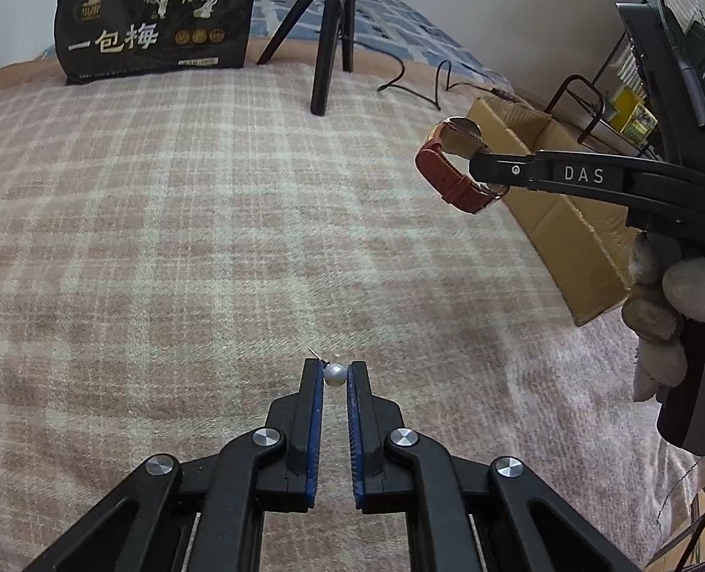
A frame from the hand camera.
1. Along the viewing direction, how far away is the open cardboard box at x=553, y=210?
25.8cm
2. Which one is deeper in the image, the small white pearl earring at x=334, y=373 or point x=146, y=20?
point x=146, y=20
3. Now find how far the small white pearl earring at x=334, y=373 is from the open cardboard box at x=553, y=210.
24.9cm
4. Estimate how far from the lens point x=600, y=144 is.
178.5cm
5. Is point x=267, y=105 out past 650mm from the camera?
no
